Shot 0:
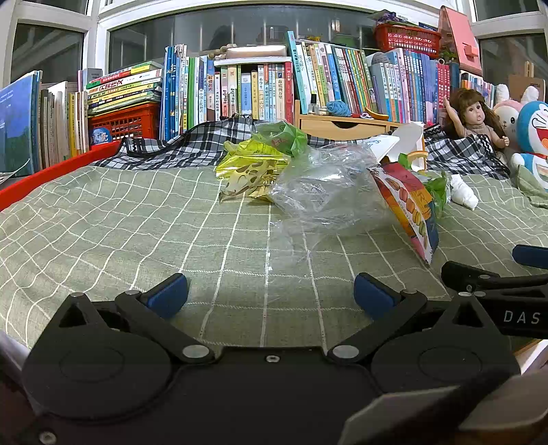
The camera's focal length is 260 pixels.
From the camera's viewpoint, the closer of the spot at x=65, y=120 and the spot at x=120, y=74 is the spot at x=65, y=120.
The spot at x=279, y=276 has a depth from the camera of sixteen centimetres.
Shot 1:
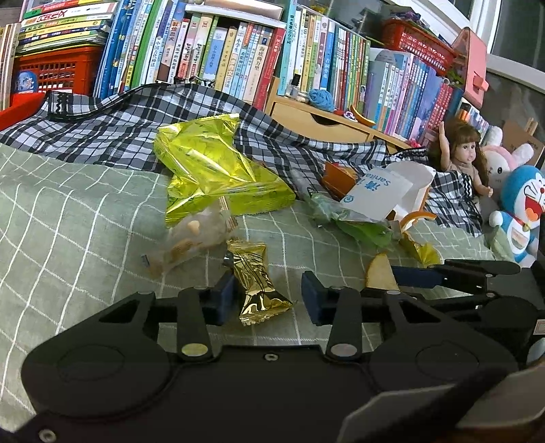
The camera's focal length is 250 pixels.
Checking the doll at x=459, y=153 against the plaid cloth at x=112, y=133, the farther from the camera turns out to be the doll.
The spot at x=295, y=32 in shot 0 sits seventy-five centimetres from the camera.
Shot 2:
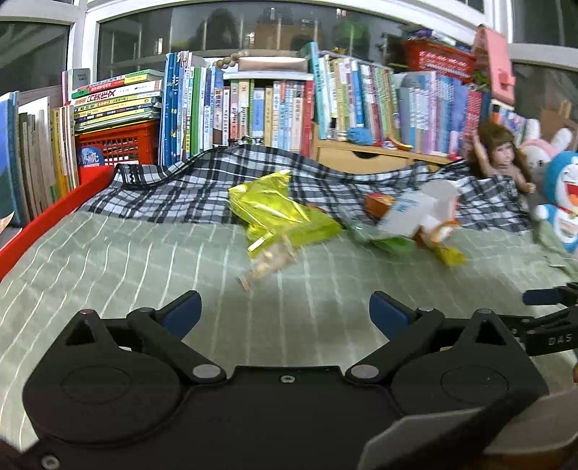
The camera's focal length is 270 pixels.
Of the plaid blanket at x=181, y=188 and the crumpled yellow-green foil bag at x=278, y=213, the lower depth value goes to the crumpled yellow-green foil bag.
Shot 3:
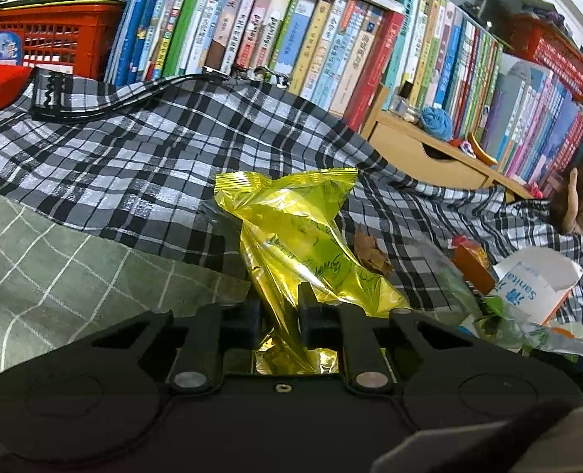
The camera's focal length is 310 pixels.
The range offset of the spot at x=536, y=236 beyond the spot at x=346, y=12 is thirteen centimetres.
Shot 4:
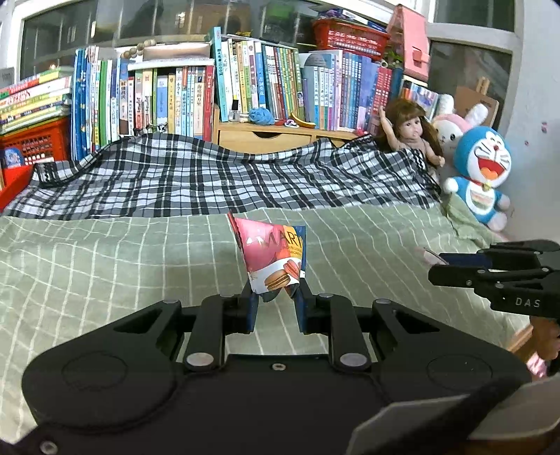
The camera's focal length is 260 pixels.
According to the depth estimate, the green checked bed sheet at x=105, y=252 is twenty-seven centimetres from the camera.
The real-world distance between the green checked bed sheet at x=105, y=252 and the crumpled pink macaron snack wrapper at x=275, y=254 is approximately twenty-five centimetres.
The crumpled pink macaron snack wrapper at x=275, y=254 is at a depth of fourteen centimetres.
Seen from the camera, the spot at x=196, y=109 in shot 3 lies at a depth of thirty-four centimetres.
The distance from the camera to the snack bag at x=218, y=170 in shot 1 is twenty-five centimetres.
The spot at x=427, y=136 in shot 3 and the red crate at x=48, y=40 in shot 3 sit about fifty-five centimetres from each other.
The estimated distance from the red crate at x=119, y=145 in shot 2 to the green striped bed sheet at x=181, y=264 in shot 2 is forty-one centimetres.
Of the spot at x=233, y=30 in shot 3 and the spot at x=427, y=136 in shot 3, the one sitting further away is the spot at x=427, y=136 in shot 3.
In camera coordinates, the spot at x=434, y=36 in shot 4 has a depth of sixty-three centimetres.
